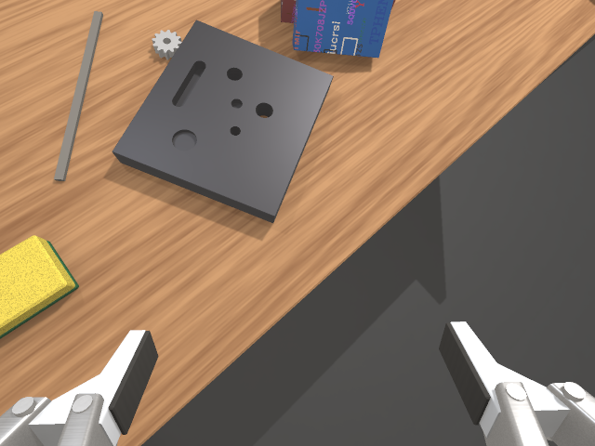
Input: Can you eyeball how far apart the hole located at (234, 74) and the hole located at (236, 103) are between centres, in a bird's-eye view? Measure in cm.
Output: 4
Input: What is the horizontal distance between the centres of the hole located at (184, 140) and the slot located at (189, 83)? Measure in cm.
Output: 7
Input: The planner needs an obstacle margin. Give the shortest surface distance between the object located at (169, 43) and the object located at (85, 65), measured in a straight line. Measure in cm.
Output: 6
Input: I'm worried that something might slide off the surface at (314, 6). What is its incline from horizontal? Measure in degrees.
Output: 60
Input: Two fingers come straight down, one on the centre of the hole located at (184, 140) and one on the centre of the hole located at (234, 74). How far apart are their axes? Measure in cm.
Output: 10
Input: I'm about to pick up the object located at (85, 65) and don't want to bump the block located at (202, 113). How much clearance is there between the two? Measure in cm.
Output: 5
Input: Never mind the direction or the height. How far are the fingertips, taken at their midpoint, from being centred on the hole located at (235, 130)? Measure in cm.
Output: 21
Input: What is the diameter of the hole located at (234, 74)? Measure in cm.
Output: 2
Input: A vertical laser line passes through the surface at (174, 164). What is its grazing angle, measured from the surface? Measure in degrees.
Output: 90
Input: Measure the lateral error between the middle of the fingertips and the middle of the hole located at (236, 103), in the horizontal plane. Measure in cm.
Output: 24
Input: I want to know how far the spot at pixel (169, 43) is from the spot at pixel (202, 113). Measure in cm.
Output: 12
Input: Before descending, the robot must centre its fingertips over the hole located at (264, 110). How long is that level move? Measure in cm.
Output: 23
